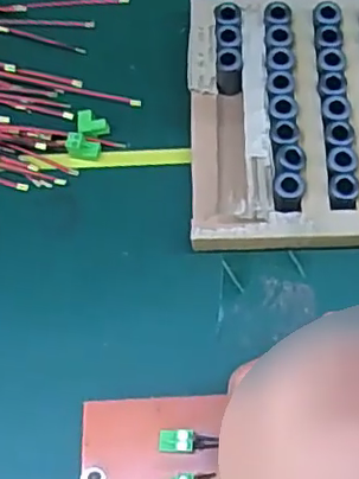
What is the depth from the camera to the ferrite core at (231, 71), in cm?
43.2
